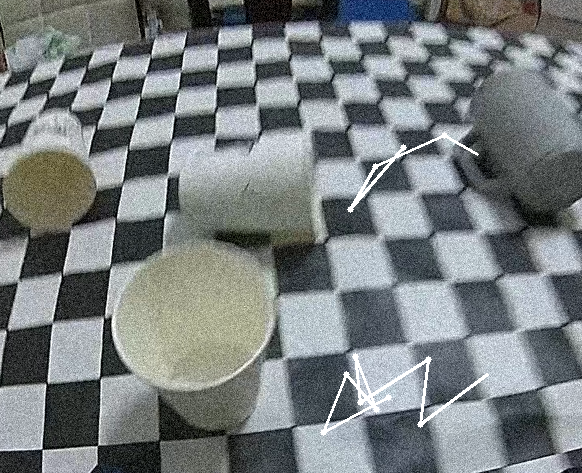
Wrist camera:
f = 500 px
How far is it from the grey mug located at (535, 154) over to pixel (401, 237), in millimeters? Close to 119 millimeters.
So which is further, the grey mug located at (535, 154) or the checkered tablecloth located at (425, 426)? Farther: the grey mug
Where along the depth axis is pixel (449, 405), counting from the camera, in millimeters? I'd say 265 millimeters.
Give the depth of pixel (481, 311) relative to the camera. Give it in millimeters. Estimated at 308 millimeters.
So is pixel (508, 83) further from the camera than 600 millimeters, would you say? no
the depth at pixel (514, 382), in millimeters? Depth: 273 millimeters.
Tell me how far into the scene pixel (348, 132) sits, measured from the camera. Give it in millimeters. I'd say 428 millimeters.
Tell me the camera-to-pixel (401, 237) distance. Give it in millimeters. About 349 millimeters.
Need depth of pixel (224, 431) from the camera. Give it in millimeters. Close to 258 millimeters.
